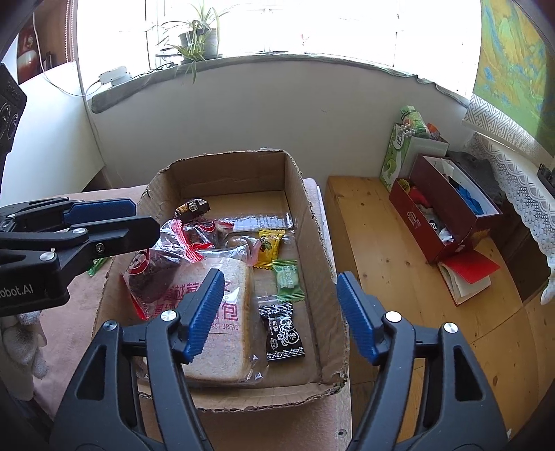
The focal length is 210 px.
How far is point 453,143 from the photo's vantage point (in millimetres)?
631

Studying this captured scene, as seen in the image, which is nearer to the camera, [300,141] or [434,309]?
[434,309]

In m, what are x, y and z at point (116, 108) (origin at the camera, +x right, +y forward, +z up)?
(-0.587, 0.527, 0.399)

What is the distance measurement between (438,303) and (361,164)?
21.64 inches

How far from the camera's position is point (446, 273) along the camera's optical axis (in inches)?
17.28

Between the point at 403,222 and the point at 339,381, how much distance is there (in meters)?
0.637

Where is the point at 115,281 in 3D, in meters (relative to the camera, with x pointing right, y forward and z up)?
(-0.134, 0.132, -0.051)

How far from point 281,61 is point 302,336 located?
64.6 centimetres

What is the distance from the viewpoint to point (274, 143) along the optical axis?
0.685 meters

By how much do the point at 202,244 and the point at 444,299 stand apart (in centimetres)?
57.2

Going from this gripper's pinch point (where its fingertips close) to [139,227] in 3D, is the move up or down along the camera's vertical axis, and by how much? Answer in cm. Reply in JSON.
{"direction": "up", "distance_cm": 3.2}

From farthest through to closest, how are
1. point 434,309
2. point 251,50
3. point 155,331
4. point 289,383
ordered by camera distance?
1. point 251,50
2. point 434,309
3. point 289,383
4. point 155,331

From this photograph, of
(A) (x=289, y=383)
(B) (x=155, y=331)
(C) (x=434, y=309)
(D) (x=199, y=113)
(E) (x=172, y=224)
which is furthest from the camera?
(D) (x=199, y=113)

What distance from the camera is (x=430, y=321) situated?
14.39 inches

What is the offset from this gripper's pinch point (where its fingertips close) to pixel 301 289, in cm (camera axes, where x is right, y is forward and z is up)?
(1.9, 5.4, -2.7)

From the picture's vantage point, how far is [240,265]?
15.5cm

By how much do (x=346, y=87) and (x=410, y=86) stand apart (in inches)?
9.40

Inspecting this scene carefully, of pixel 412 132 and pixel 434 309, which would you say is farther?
pixel 412 132

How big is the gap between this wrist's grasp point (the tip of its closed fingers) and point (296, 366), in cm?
7.7

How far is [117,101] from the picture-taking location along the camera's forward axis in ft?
1.674

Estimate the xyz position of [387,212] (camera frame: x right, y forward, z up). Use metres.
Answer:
(0.357, 0.636, 0.022)

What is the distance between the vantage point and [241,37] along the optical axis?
92.7 centimetres

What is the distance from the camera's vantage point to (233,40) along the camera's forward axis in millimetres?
938

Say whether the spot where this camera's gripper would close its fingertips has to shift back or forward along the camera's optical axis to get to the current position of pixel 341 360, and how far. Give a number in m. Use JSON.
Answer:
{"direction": "back", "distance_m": 0.034}

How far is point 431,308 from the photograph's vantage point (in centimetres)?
38.8

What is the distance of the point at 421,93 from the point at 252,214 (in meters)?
0.723
